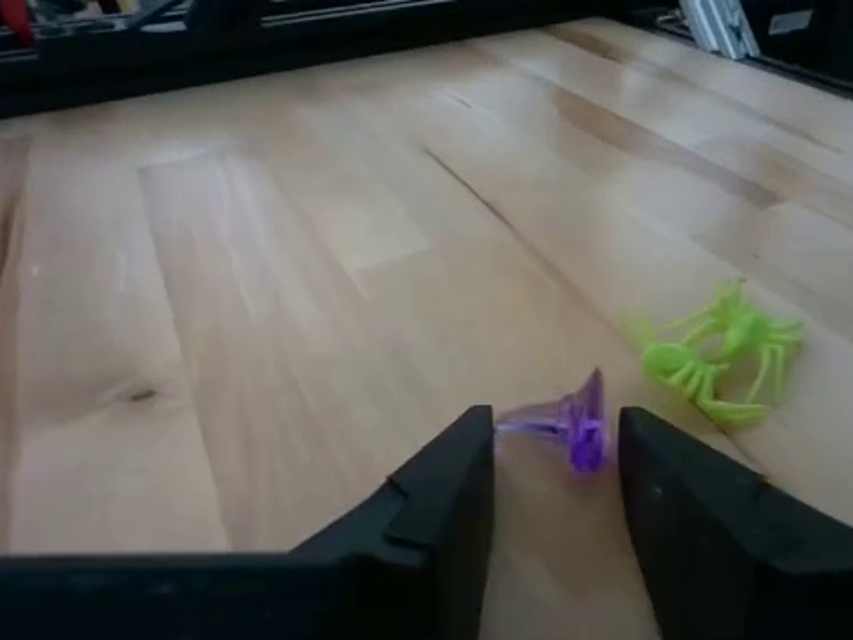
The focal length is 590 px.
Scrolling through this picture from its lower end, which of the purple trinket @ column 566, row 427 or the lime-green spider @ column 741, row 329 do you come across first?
the purple trinket
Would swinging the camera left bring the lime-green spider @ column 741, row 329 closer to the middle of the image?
no
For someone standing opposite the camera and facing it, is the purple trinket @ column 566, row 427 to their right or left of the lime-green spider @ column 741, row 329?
right
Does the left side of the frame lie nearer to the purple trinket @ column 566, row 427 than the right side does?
no
